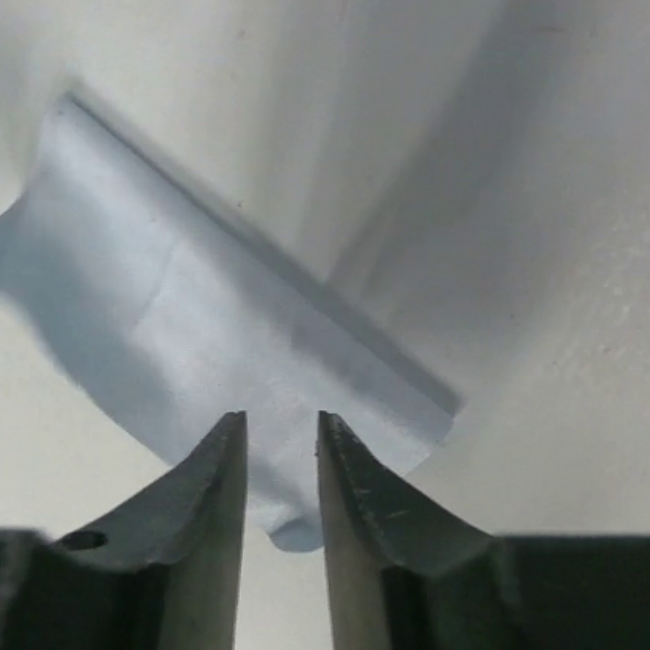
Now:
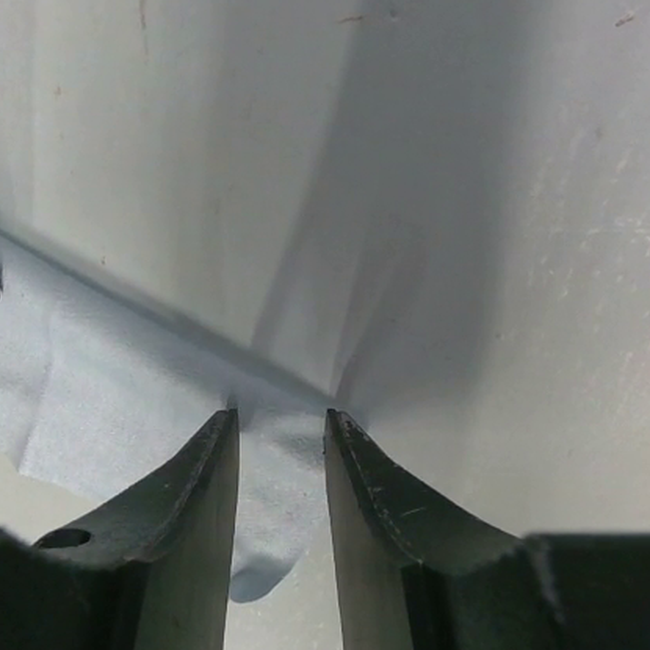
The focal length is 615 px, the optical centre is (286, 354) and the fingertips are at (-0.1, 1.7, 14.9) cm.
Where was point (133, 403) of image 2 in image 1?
[230, 344]
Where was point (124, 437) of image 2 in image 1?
[210, 375]
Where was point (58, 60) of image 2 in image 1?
[250, 4]
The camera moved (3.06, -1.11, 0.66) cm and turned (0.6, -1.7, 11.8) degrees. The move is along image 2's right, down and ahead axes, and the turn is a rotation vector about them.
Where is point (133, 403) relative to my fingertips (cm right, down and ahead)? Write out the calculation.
Same point in image 1: (230, 344)
Lens distortion: small
With the camera's turn undone = (230, 344) rotated by (-0.6, 1.7, -11.8) degrees = (248, 360)
Parallax in x = 248 − 133 = 115 px
Pixels from centre = 248 − 286 = -38 px
Depth = (focal length × move right − pixels from centre × move ahead) ÷ parallax = (615 × 3.06 − (-38) × 0.66) ÷ 115 = (1881.9 − (-25.08)) ÷ 115 = 1906.98 ÷ 115 = 16.6 cm
Right of the camera = (x − centre x) × depth ÷ focal length = (133 − 286) × 16.6 ÷ 615 = -4.1 cm
Down from the camera = (y − centre y) × depth ÷ focal length = (403 − 354) × 16.6 ÷ 615 = 1.3 cm
Offset = (right, down, depth) − fingertips = (-4.1, 1.3, 16.6) − (-0.1, 1.7, 14.9) = (-4.0, -0.4, 1.7) cm
Between the fingers? maybe
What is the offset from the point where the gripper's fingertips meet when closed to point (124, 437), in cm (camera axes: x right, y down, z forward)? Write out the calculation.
Same point in image 1: (210, 375)
Lens distortion: small
With the camera's turn undone = (210, 375) rotated by (-0.6, 1.7, -11.8) degrees = (235, 395)
Parallax in x = 235 − 124 = 111 px
Pixels from centre = 235 − 286 = -51 px
Depth = (focal length × move right − pixels from centre × move ahead) ÷ parallax = (615 × 3.06 − (-51) × 0.66) ÷ 111 = (1881.9 − (-33.66)) ÷ 111 = 1915.56 ÷ 111 = 17.3 cm
Right of the camera = (x − centre x) × depth ÷ focal length = (124 − 286) × 17.3 ÷ 615 = -4.6 cm
Down from the camera = (y − centre y) × depth ÷ focal length = (437 − 354) × 17.3 ÷ 615 = 2.3 cm
Offset = (right, down, depth) − fingertips = (-4.6, 2.3, 17.3) − (-0.1, 1.7, 14.9) = (-4.5, 0.6, 2.4) cm
Between the fingers? no
